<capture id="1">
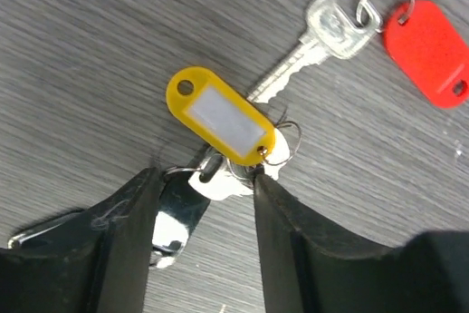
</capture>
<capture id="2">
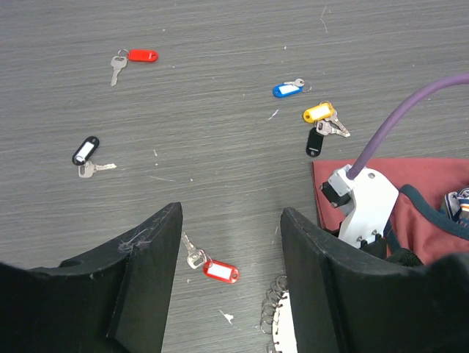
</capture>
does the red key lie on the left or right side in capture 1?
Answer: right
